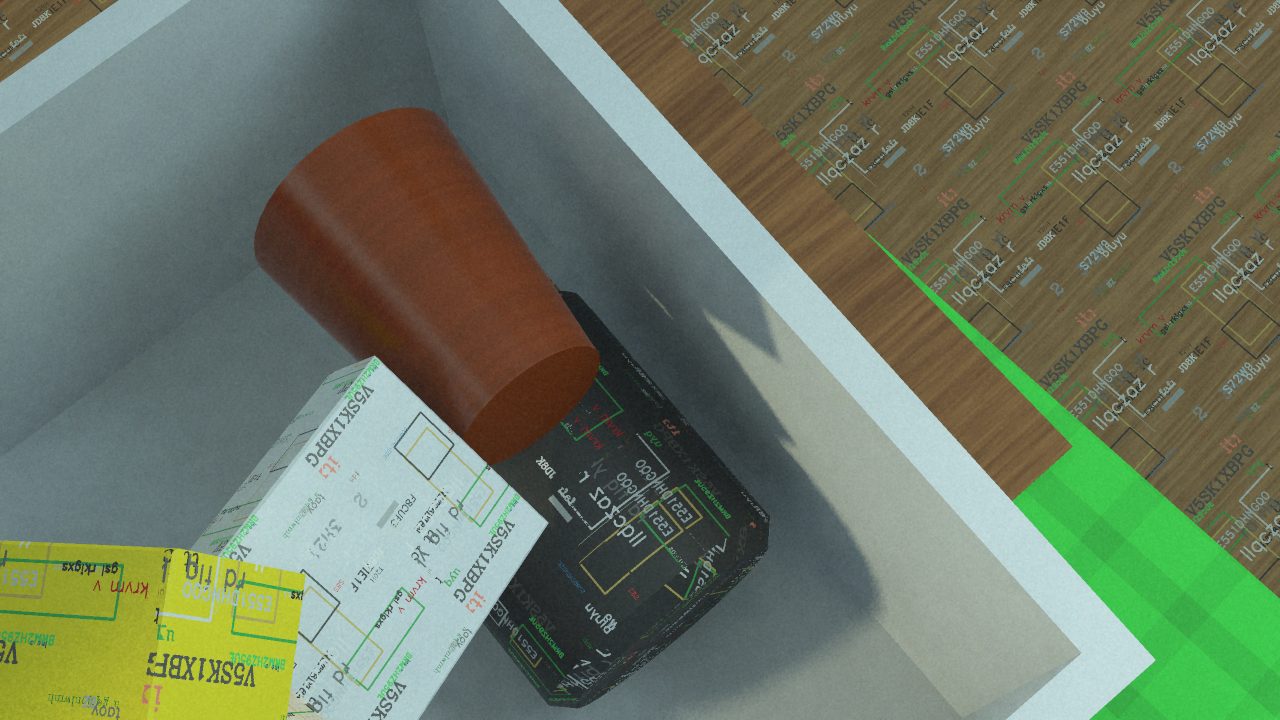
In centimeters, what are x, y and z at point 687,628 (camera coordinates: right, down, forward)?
(1.6, 8.8, 56.6)

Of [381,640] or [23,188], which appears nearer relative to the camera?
[381,640]

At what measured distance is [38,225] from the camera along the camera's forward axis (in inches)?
19.55

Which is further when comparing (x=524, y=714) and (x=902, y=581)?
(x=524, y=714)

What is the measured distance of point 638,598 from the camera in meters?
0.491

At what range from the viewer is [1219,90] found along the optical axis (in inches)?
61.81

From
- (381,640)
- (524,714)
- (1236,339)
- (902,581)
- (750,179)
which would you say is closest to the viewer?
(381,640)

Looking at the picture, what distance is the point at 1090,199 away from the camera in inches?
60.65

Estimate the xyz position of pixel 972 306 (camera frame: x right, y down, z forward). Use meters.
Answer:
(0.290, -0.047, 1.512)

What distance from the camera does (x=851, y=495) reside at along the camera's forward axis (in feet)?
1.621

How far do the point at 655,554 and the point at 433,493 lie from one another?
78 mm

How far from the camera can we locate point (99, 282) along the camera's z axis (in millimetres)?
547

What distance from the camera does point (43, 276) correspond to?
52.1 centimetres

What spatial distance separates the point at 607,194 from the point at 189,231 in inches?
5.88

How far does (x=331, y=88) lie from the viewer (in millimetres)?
550

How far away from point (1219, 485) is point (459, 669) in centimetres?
104.6

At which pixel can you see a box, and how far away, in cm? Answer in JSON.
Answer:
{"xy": [377, 544], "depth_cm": 43.5}

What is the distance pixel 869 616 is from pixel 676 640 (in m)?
0.065
